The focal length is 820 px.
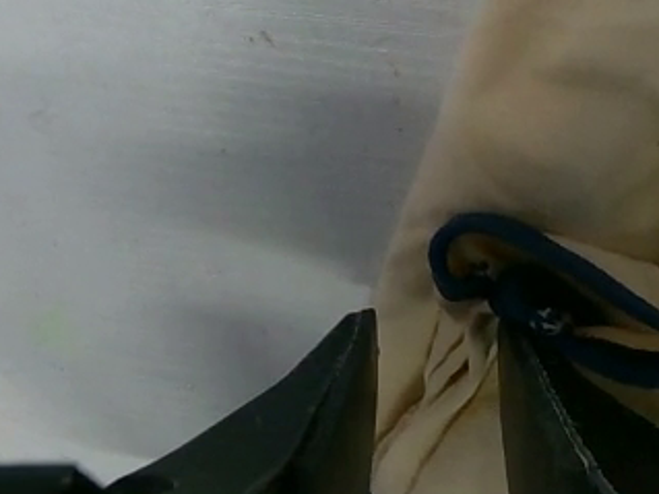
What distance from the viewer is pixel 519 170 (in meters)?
0.128

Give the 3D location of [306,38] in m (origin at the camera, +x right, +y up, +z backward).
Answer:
(-0.004, 0.034, -0.130)

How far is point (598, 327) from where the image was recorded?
0.440 ft

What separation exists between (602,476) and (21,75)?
0.421 ft

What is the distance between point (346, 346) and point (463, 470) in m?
0.064

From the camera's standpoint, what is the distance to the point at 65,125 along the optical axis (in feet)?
0.531

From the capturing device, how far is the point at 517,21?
11.4cm

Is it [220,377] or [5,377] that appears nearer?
[220,377]

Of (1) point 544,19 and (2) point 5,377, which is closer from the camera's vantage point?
(1) point 544,19

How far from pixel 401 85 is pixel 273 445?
0.065 metres

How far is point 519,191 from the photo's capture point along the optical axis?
13.0cm

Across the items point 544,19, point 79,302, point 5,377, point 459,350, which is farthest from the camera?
point 5,377

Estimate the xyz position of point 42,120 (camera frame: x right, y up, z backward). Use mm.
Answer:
(-55, 25, -163)

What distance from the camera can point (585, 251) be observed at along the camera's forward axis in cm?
13.0

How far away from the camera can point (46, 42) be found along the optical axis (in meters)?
0.150

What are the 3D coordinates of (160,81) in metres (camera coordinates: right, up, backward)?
(-0.030, 0.029, -0.147)

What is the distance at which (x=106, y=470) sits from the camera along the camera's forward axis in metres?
0.250

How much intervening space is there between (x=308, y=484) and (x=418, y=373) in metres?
0.081

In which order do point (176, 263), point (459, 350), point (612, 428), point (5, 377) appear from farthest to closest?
1. point (5, 377)
2. point (176, 263)
3. point (459, 350)
4. point (612, 428)

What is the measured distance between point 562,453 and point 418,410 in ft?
0.279

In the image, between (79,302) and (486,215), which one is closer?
(486,215)

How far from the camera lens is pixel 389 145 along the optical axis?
0.139m
